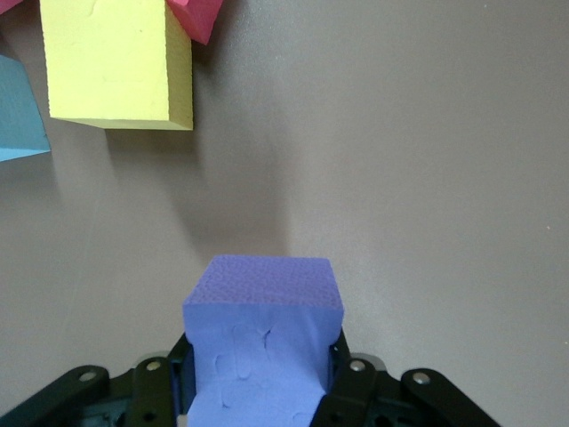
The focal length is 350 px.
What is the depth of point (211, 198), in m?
0.251
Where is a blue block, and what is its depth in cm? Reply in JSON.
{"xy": [18, 115], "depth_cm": 21.6}
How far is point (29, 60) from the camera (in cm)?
23.0
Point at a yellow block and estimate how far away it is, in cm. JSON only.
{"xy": [116, 61], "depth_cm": 17.7}
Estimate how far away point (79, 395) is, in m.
0.098
